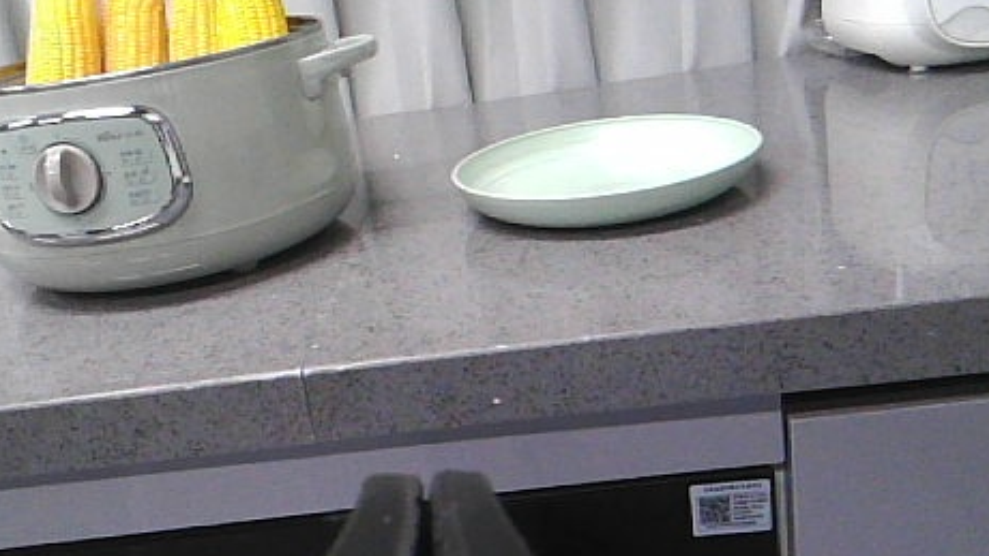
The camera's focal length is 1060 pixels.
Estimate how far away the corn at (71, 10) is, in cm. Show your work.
True span ≈ 4.3 cm
Opposite edges: (31, 10), (97, 10)
Span in pixels = 97 − 31 = 66 px
Distance = focal length × true span ÷ span in pixels = 1060 × 4.3 ÷ 66 = 69.1 cm
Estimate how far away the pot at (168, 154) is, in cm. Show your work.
True span ≈ 12.4 cm
Opposite edges: (154, 67), (189, 278)
Span in pixels = √((189 − 154)² + (278 − 67)²) = 214 px
Distance = focal length × true span ÷ span in pixels = 1060 × 12.4 ÷ 214 = 61.4 cm
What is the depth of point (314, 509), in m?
0.551
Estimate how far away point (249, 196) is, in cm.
62.4
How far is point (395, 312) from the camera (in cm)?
56.4
